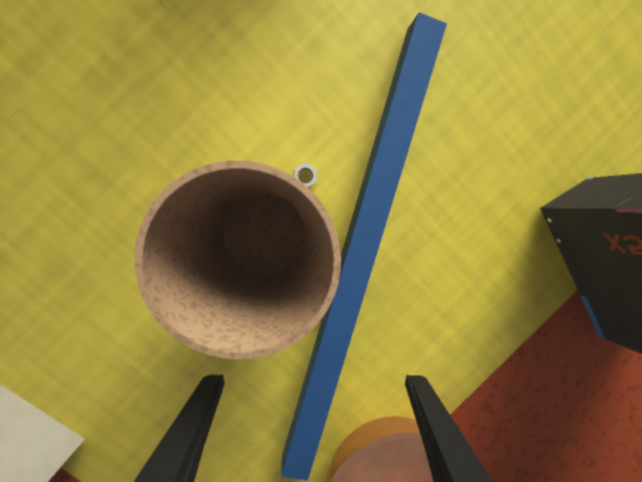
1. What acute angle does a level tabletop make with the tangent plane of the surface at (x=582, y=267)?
90 deg.
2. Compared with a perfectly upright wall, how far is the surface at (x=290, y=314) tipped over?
2 deg.
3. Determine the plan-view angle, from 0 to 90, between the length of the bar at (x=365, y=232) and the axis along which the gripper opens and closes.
74 deg.
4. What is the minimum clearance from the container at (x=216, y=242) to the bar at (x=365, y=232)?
1.6cm.
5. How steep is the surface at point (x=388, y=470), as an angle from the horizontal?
0 deg.
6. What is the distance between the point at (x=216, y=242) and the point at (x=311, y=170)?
5.0cm.
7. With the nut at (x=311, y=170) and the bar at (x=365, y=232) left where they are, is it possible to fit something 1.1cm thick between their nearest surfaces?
Yes.
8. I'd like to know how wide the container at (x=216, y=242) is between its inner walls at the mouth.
4.1cm.
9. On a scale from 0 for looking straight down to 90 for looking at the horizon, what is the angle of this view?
9 deg.
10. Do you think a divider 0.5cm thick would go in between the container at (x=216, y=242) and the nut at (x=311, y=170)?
Yes.
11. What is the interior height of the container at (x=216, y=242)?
6.6cm.
